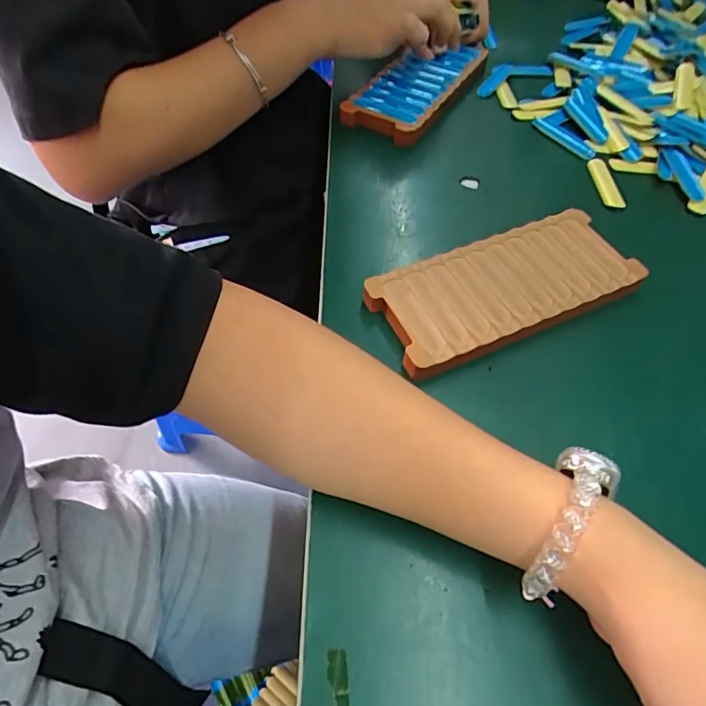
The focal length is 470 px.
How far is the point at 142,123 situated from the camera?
37.2cm

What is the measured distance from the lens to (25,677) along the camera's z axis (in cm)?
26.3

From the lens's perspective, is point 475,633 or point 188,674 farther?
point 188,674

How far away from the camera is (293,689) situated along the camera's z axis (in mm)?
650

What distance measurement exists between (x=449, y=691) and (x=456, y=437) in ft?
0.342

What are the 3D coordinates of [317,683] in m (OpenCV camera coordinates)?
(-0.015, 0.137, 0.196)

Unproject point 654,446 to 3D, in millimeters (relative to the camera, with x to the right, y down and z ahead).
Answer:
(174, 54, 272)

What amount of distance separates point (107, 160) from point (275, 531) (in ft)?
1.171

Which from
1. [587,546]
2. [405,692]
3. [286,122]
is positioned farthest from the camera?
[286,122]

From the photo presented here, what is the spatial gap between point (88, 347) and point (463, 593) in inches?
7.87

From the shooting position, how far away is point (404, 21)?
364 mm

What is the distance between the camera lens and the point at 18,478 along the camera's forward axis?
0.326 m

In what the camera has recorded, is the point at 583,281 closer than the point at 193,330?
No

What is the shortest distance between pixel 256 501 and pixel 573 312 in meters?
0.338

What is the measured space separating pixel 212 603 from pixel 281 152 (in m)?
0.437

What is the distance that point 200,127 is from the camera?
1.257 feet

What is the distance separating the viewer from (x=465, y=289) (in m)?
0.303

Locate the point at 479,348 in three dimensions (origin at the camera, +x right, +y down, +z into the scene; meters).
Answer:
(0.076, -0.003, 0.281)

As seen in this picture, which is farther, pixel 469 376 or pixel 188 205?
pixel 188 205

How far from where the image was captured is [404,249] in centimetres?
34.6

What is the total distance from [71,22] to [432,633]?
0.423 m

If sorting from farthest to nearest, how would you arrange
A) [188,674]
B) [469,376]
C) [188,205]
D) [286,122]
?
[188,205] > [286,122] > [188,674] > [469,376]

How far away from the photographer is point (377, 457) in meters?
0.200
